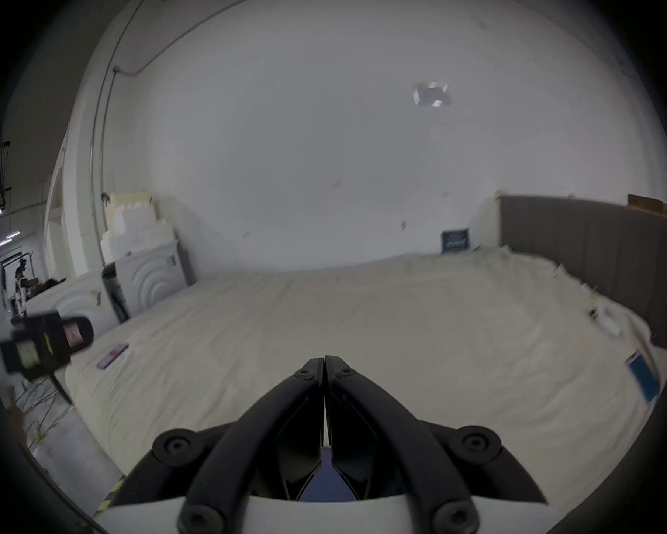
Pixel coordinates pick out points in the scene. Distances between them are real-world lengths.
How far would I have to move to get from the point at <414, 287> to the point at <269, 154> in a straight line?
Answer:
About 1078 mm.
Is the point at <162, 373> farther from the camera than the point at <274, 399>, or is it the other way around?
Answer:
It would be the point at <162, 373>.
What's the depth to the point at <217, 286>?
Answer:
About 1072 mm.
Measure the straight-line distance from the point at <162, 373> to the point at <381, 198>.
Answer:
They're about 1195 mm apart.
